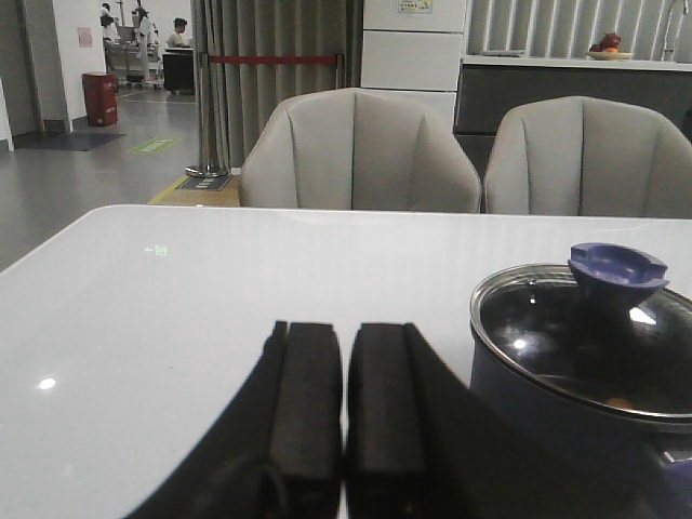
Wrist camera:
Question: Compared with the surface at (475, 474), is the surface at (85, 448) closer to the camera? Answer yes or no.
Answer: No

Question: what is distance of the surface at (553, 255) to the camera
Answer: 72.1 centimetres

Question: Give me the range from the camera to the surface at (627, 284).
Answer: 30.8 centimetres

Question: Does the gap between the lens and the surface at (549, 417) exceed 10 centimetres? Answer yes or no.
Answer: Yes

